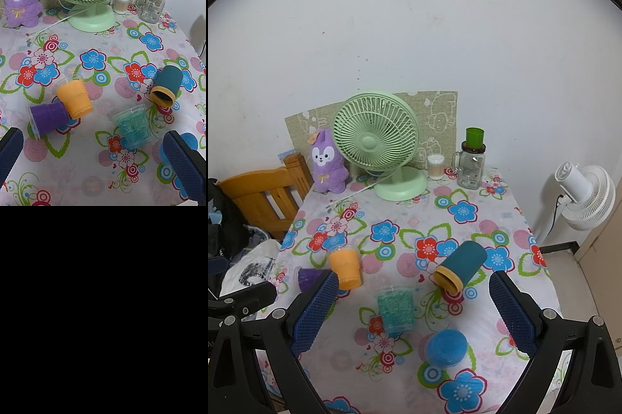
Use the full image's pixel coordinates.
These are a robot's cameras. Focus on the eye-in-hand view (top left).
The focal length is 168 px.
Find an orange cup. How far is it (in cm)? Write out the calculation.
Pixel: (75, 98)
Opposite edges: (63, 104), (88, 94)
Size in pixels = √((88 - 63)² + (104 - 94)²) = 27 px
Actual size ≈ 5.7 cm
Distance from the camera = focal length × actual size / size in pixels = 168 × 5.7 / 27 = 35.5 cm
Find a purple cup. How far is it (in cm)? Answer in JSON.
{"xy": [48, 117], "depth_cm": 31.9}
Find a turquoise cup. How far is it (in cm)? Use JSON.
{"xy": [134, 127], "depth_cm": 31.8}
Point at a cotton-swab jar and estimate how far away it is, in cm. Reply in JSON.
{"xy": [122, 3], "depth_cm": 57.7}
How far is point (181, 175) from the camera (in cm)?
7.6
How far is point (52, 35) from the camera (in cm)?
52.7
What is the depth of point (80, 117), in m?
0.385
